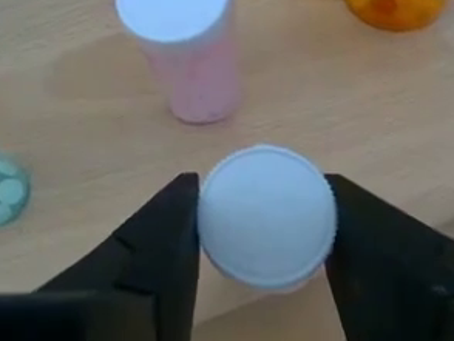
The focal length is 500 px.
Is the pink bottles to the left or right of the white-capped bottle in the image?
left

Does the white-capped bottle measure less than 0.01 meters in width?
no

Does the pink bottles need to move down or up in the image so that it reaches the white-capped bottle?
down

